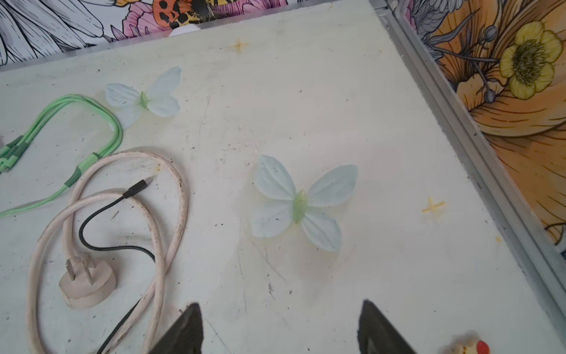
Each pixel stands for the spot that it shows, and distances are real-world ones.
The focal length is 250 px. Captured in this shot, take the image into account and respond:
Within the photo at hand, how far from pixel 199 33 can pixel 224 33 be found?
0.129 feet

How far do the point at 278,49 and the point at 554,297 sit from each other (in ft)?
1.229

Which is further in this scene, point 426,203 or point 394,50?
point 394,50

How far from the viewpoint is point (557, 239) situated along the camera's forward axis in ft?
0.803

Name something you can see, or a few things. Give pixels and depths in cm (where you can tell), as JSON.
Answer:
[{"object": "green cable", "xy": [117, 135]}, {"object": "black cable", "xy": [136, 189]}, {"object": "beige plug", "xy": [87, 284], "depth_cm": 20.0}]

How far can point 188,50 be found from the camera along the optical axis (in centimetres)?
34.9

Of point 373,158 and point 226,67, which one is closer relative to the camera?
point 373,158

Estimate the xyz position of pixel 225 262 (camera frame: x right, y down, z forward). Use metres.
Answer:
(-0.052, 0.072, 0.221)

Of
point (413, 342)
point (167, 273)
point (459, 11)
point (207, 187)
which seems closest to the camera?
point (413, 342)

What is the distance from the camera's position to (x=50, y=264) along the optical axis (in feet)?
0.763

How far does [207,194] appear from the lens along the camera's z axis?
25.1 cm

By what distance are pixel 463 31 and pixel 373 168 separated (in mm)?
222

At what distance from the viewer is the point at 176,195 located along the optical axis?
25.4cm

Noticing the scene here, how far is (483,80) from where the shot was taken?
296 mm

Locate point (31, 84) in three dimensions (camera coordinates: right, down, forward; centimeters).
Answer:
(-35.8, -12.5, 34.4)

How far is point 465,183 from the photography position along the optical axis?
23.6 cm

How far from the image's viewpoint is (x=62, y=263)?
232 millimetres

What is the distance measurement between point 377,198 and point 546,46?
200 millimetres
